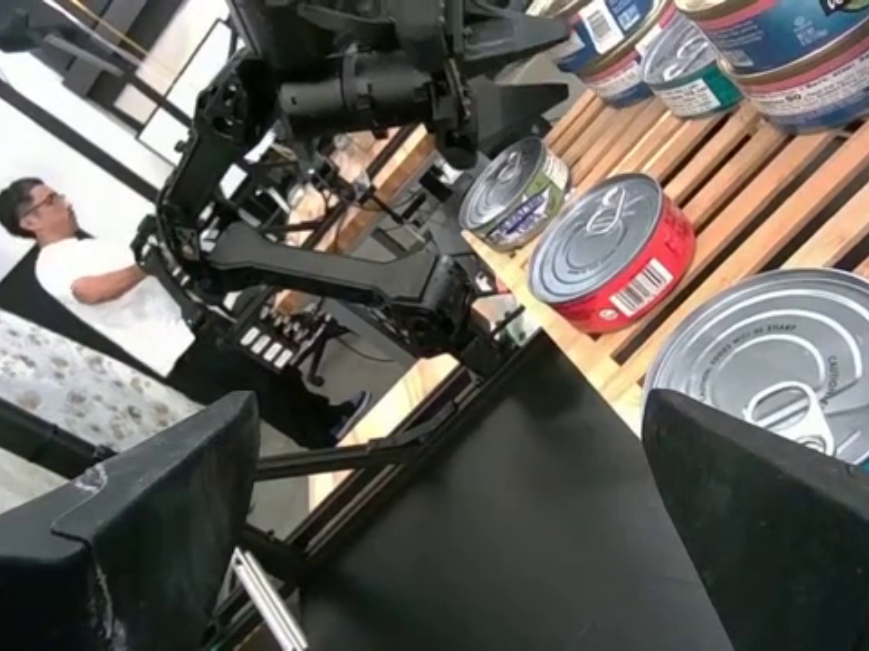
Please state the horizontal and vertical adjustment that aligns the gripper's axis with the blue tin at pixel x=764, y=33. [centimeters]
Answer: Right: 13.8 cm, up: 8.3 cm.
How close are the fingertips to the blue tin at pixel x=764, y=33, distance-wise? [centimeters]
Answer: Roughly 23.9 cm.
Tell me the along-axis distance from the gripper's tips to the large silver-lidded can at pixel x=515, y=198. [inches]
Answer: Roughly 12.9 in.
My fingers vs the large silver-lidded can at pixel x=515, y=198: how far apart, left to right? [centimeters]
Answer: Right: 6.4 cm.
